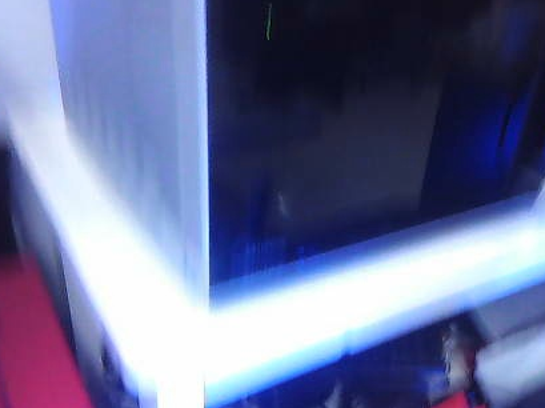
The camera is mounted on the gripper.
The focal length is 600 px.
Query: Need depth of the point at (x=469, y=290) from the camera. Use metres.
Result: 0.545m
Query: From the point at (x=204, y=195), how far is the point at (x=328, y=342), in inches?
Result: 7.5in
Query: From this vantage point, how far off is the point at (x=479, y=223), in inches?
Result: 21.0in
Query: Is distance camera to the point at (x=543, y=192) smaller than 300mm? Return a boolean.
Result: False
